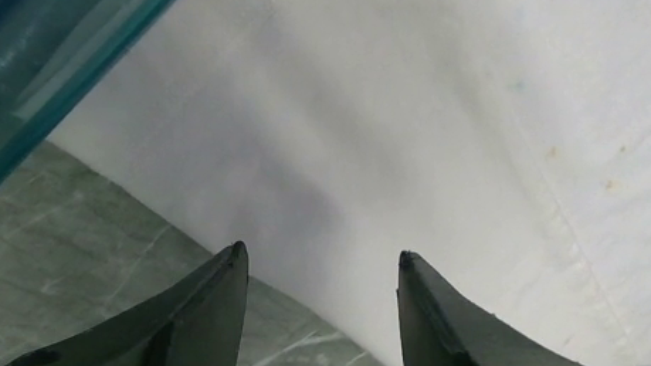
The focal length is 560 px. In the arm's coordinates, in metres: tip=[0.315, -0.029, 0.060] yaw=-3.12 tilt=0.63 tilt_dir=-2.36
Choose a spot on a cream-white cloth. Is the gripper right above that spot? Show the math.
Cream-white cloth: pixel (511, 64)
Going straight down, the gripper lands at: (259, 187)
Error right in the picture ≈ 0.101 m
Error up in the picture ≈ 0.033 m
Picture right, in the arm's axes = (cos(yaw), sin(yaw)) = (cos(-3.12), sin(-3.12)) = (-1.000, -0.022)
Picture up, in the arm's axes = (-sin(yaw), cos(yaw)) = (0.022, -1.000)
Move = error right * picture right + error up * picture up = 0.101 * (-1.000, -0.022) + 0.033 * (0.022, -1.000) = (-0.100, -0.035) m
New position = tip + move = (0.315, -0.029) + (-0.100, -0.035) = (0.215, -0.064) m
Distance to move = sqrt((-0.100)^2 + (-0.035)^2) = 0.106 m
Lined up (within 0.02 m)? 0.106 >= 0.02, so no
